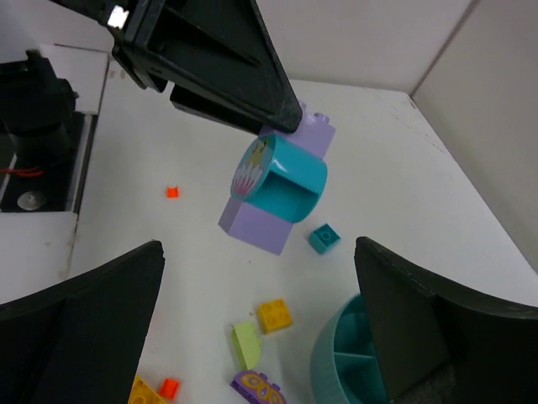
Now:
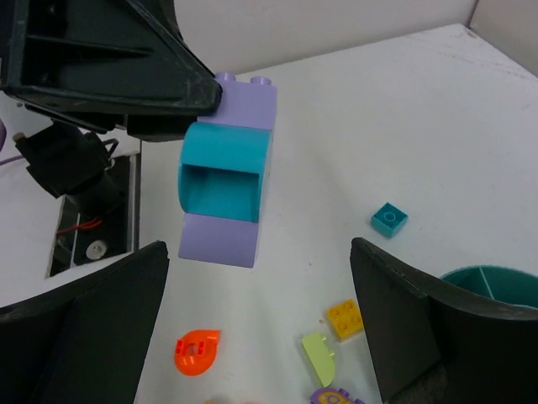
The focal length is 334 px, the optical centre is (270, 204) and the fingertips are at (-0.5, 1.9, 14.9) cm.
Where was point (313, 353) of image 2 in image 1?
[243, 340]
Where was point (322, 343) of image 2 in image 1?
[252, 333]
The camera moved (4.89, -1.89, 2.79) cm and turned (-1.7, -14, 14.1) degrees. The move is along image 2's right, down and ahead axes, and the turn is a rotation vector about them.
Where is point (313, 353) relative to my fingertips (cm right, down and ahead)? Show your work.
Same point in image 1: (243, 340)
Lens distortion: small
Without the rotation = (243, 340) rotated by (1.7, 14, -14.1) degrees = (358, 324)
Shift in x = 358 - 313 = 45 px
Pixels from centre = 358 - 270 = 88 px
Depth = (focal length * move right - pixels from centre * move ahead) / shift = (334 * 4.89 - 88 * 2.79) / 45 = (1633.26 - 245.52) / 45 = 1387.74 / 45 = 30.8 cm
Right of the camera = (x - centre x) * depth / focal length = (313 - 270) * 30.8 / 334 = 4.0 cm
Down from the camera = (y - centre y) * depth / focal length = (353 - 204) * 30.8 / 334 = 13.7 cm
Offset = (right, down, depth) - fingertips = (4.0, 13.7, 30.8) - (-0.5, 1.9, 14.9) = (4.5, 11.8, 15.9) cm
Would the fingertips close on that exact spot? no
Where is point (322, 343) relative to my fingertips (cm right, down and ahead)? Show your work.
Same point in image 1: (252, 333)
Lens distortion: small
Without the rotation = (252, 333) rotated by (1.7, 14, -14.1) degrees = (365, 316)
Shift in x = 365 - 322 = 43 px
Pixels from centre = 365 - 270 = 95 px
Depth = (focal length * move right - pixels from centre * move ahead) / shift = (334 * 4.89 - 95 * 2.79) / 43 = (1633.26 - 265.05) / 43 = 1368.21 / 43 = 31.8 cm
Right of the camera ~ 4.9 cm
Down from the camera ~ 13.4 cm
Offset = (right, down, depth) - fingertips = (4.9, 13.4, 31.8) - (-0.5, 1.9, 14.9) = (5.4, 11.5, 16.9) cm
Would the fingertips close on that exact spot? no
